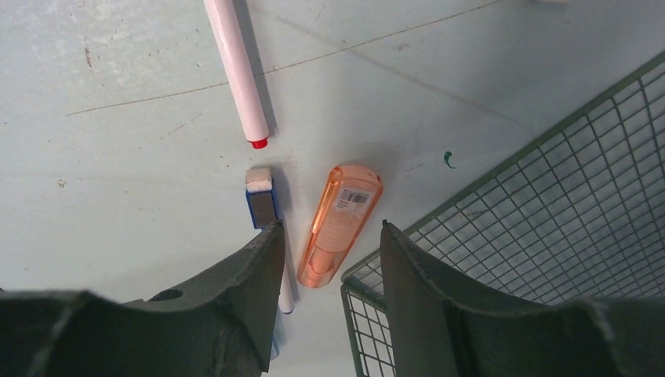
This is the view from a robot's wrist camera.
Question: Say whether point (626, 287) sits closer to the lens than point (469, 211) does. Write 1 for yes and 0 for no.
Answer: 0

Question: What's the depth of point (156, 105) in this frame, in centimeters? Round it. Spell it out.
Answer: fourteen centimetres

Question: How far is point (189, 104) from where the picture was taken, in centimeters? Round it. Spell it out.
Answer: fourteen centimetres

